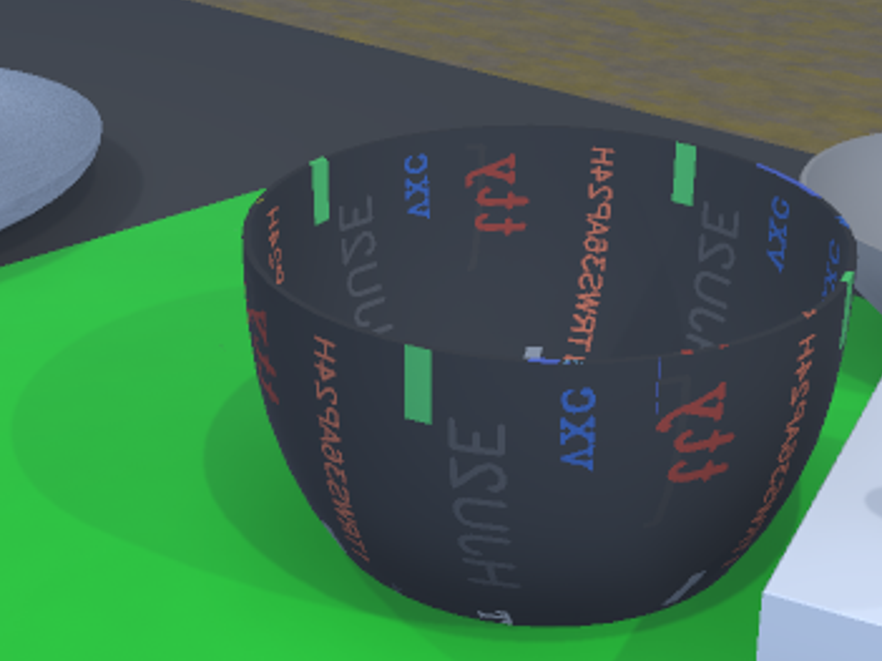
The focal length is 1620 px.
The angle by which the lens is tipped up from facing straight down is 64°.
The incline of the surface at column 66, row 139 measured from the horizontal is 33°.
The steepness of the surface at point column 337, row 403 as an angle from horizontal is 87°.
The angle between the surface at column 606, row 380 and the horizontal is 90°.
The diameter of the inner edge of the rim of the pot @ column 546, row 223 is 177 millimetres.
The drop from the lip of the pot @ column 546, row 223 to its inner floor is 90 millimetres.
